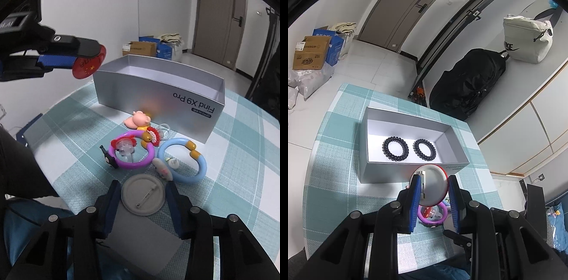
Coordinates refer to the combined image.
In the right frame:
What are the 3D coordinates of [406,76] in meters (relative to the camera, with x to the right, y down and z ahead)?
(-0.270, -0.787, 1.508)

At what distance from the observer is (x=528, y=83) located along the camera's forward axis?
0.401m

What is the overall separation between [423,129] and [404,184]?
0.115 meters

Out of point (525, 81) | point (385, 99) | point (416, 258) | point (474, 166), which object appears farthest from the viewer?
point (525, 81)

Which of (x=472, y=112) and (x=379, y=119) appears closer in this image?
(x=379, y=119)

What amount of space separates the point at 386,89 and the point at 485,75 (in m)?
0.911

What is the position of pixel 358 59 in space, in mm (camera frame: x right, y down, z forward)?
(-828, -956, 1195)

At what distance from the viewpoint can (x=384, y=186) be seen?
18.7cm

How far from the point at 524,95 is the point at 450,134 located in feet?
1.345

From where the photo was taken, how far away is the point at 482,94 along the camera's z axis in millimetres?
547

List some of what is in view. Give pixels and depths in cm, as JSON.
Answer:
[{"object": "round red pin badge", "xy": [433, 185], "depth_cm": 11.4}, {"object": "silver box", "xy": [382, 174], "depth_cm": 16.3}]

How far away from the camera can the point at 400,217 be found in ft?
0.227

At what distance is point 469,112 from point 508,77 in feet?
0.876

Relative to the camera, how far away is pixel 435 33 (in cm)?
177.2

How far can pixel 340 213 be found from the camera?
123 millimetres

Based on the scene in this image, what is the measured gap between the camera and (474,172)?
332mm

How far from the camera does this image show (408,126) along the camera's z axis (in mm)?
249

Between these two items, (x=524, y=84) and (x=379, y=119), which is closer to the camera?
(x=379, y=119)
